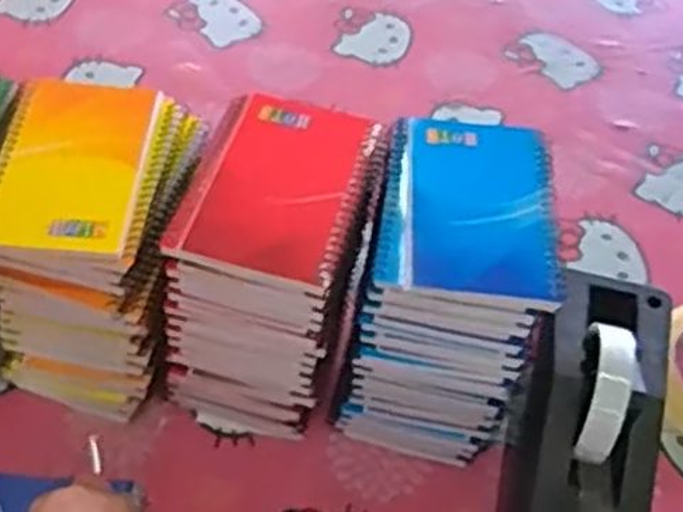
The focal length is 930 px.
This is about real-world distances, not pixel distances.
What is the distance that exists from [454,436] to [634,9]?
1.848 ft

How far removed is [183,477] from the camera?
0.581 metres

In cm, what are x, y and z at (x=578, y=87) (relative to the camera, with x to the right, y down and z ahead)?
(21.5, -15.3, 85.1)

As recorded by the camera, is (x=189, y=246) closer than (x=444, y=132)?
Yes

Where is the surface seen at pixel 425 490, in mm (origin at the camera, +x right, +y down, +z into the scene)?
(53, 149, 589)

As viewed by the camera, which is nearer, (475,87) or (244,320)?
(244,320)

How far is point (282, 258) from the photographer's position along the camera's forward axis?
49.0cm

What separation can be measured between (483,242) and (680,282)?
274 mm

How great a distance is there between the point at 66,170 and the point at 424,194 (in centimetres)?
20.2

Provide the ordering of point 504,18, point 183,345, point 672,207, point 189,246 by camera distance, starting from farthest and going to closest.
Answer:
point 504,18
point 672,207
point 183,345
point 189,246

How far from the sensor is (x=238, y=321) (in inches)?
20.57

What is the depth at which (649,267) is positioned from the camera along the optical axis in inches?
28.51

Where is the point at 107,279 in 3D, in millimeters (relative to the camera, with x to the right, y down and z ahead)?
(-127, 13, 500)

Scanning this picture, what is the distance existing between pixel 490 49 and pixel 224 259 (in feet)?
1.586

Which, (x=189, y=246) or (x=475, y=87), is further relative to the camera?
(x=475, y=87)

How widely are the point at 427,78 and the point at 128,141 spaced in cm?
37.3

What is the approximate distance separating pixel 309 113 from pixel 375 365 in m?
0.156

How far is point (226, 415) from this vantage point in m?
0.598

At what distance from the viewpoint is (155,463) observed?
58.2 centimetres

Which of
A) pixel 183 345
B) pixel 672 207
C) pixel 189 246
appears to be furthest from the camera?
pixel 672 207

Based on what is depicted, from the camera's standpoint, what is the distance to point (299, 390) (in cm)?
56.5

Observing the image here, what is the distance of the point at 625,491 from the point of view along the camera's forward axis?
0.528 meters

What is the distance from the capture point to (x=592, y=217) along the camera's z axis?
749 millimetres
